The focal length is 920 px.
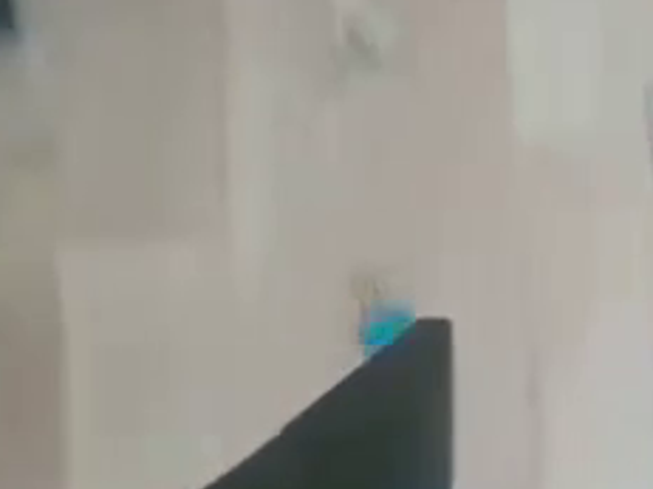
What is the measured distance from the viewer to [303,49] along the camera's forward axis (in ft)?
0.934

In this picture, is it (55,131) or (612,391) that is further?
(612,391)

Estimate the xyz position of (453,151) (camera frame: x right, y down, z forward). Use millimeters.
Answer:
(42, -30, 294)

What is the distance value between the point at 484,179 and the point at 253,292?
8.3cm

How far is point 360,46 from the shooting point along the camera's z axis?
0.947 feet

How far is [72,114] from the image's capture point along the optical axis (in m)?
0.269

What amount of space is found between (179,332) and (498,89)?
0.419ft

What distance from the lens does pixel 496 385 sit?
11.58 inches

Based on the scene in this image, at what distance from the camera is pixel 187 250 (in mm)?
275

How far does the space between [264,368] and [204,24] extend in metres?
0.104

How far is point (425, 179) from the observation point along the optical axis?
292mm

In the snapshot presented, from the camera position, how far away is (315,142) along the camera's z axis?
285 millimetres

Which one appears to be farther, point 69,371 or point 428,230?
point 428,230

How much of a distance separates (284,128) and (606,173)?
11.2cm

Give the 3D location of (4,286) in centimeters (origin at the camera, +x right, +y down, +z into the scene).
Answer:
(-8.6, 1.1, 26.4)

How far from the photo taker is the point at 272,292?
0.280 m

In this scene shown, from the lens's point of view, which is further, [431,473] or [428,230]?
[428,230]

